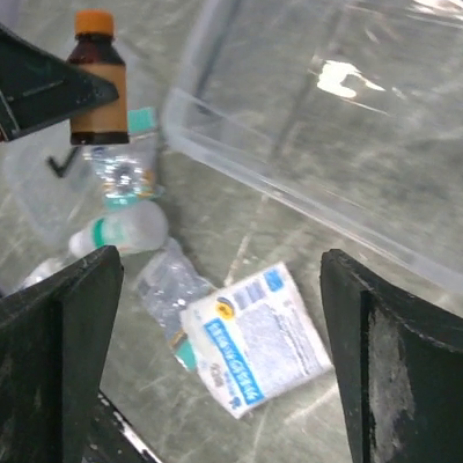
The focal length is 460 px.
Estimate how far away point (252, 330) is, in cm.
34.9
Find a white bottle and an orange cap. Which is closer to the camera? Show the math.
White bottle: pixel (134, 228), depth ≈ 39.9 cm
Orange cap: pixel (88, 20), depth ≈ 33.1 cm
Compare the depths: 33.1 < 39.9
Closer to the camera: orange cap
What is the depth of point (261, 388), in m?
0.338
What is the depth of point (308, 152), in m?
0.363
